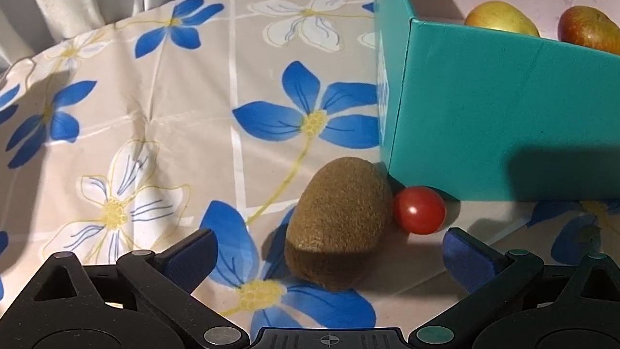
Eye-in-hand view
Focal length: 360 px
Where would you grab the tomato at <419, 209>, its left or right side, to pull it in toward the middle of the image?
A. left B. right
A.

To slide the tomato at <419, 209> to the horizontal centre of the photo, which way should it move, left or right?
A. left B. right
A.

